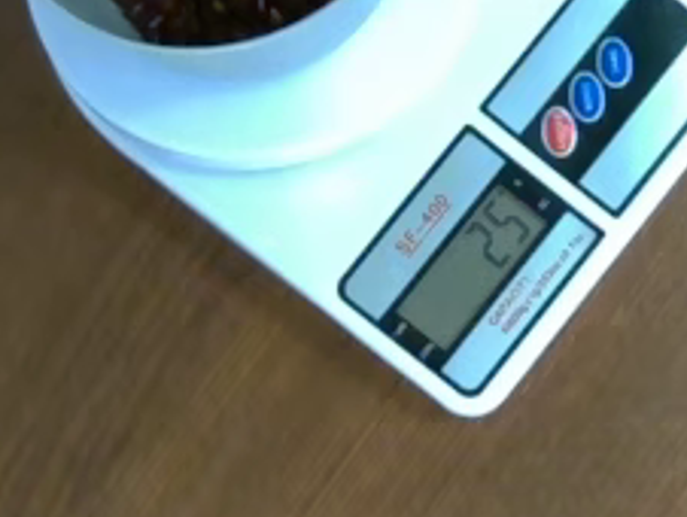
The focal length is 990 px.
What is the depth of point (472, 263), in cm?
31.1
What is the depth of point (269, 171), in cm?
31.0
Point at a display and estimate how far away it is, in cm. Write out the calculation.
Pixel: (493, 238)
Endpoints: (421, 330), (523, 202)
Size in pixels = √((523 - 421)² + (330 - 202)²) = 164 px
True size ≈ 5.2 cm
Depth = focal length · true size / size in pixels = 990 · 5.2 / 164 = 31.4 cm
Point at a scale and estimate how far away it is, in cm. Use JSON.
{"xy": [448, 168], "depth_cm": 31.1}
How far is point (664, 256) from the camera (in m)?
0.33
